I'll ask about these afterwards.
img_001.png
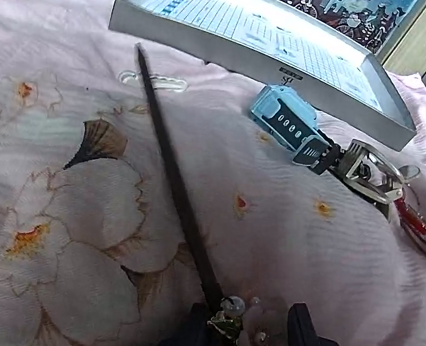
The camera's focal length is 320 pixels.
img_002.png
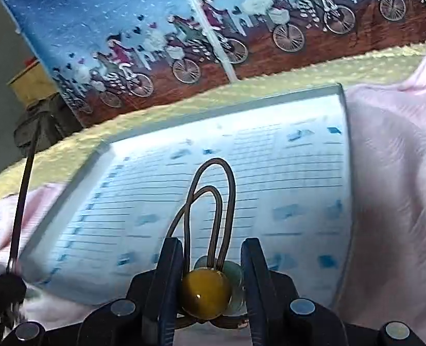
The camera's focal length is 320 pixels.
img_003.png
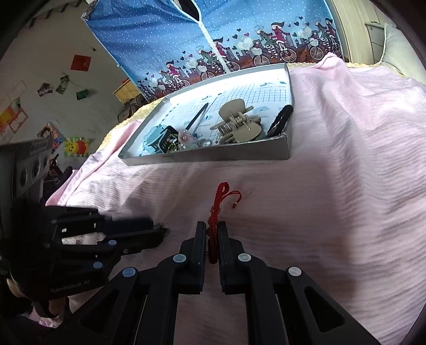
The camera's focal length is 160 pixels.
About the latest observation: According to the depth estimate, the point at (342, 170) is 10.9 centimetres from the camera.
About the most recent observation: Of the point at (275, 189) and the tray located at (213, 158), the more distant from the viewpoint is the tray located at (213, 158).
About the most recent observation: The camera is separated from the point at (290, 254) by 9.7 centimetres.
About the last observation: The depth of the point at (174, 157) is 23.1 centimetres.
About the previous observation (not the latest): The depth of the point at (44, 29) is 104.9 centimetres.
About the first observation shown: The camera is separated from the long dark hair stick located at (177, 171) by 13.7 centimetres.
